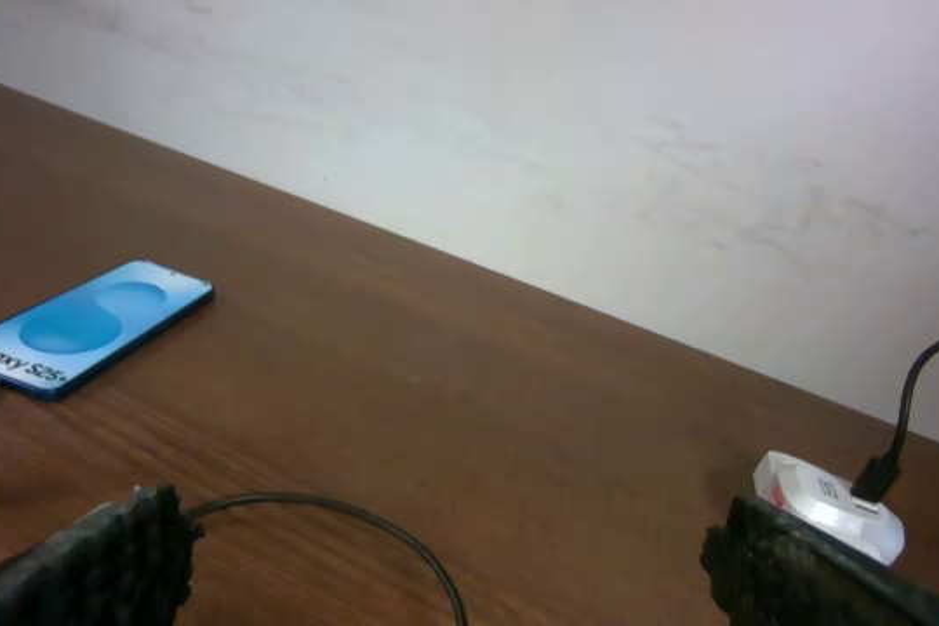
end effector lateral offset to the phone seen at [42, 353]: Left: 25.1 centimeters
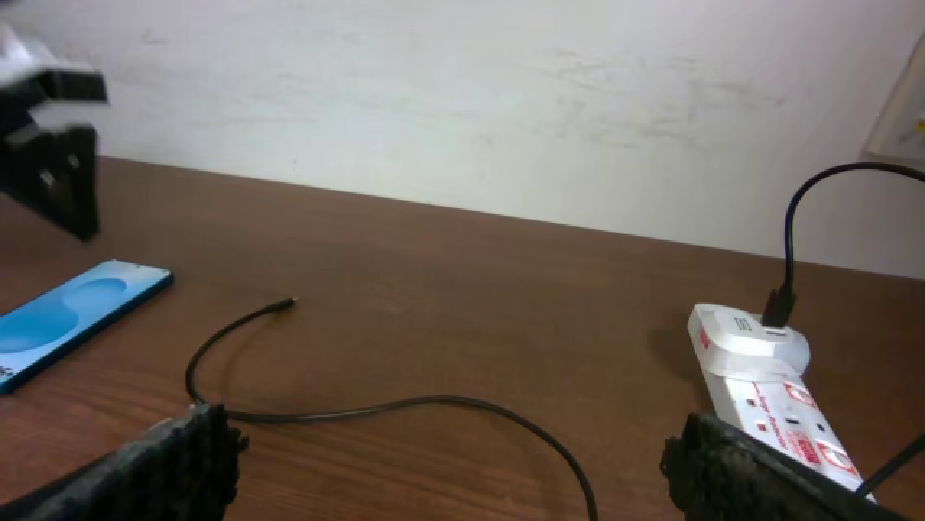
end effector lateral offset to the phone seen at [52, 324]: Left: 31.4 centimeters
